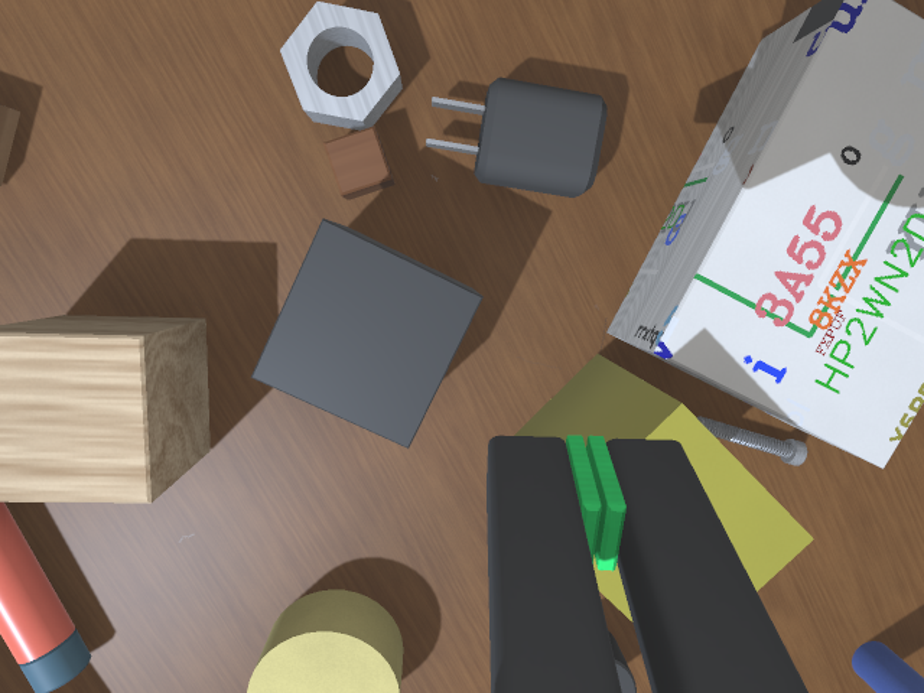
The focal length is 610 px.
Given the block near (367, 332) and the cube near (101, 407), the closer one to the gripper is the block.
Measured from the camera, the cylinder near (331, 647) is 20.5 centimetres away.
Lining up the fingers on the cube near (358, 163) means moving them 5.1 centimetres to the left and 1.8 centimetres up.
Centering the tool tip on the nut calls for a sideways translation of 6.2 centimetres to the left.
